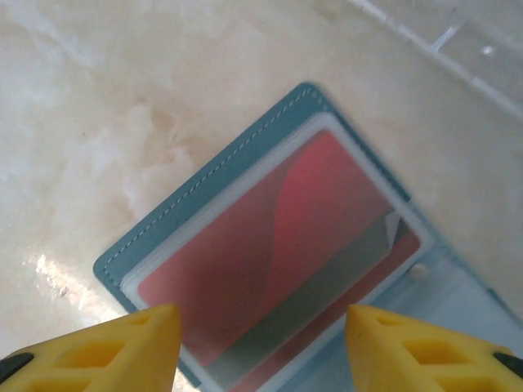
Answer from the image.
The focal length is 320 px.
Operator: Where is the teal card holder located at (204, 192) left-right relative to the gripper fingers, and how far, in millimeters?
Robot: 21 mm to the left
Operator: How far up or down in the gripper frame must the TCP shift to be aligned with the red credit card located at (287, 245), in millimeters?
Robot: 10 mm up
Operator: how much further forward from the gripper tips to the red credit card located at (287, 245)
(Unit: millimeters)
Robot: Roughly 24 mm
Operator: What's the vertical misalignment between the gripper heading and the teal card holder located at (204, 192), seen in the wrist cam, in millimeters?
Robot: 25 mm up
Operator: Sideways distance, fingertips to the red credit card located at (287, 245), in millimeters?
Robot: 8 mm to the right
